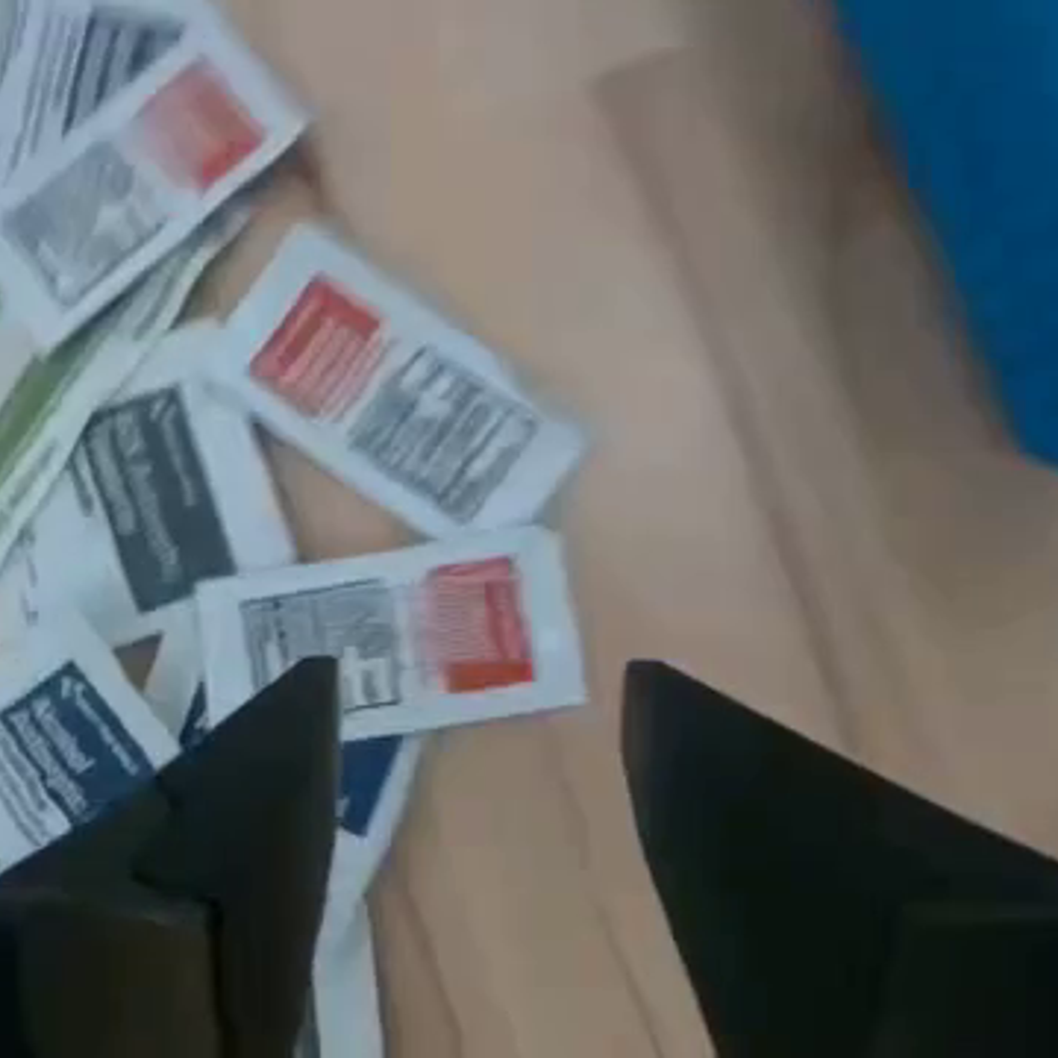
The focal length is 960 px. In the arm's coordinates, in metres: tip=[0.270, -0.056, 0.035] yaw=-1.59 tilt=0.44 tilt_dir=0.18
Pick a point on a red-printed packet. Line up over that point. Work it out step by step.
Red-printed packet: at (439, 618)
Going straight down, the gripper lands at: (479, 664)
Gap right in the image ≈ -0.006 m
Gap up in the image ≈ 0.008 m
Image right, in the arm's axes = (cos(yaw), sin(yaw)) = (cos(-1.59), sin(-1.59)) = (-0.019, -1.000)
Image up, in the arm's axes = (-sin(yaw), cos(yaw)) = (1.000, -0.019)
Move = gap right × image right + gap up × image up = -0.006 × (-0.019, -1.000) + 0.008 × (1.000, -0.019) = (0.008, 0.006) m
Target = tip + move = (0.270, -0.056) + (0.008, 0.006) = (0.278, -0.050) m
Length of the move = √(0.008² + 0.006²) = 0.010 m
Lined up before moving (within 0.02 m)? 0.010 < 0.02, so yes
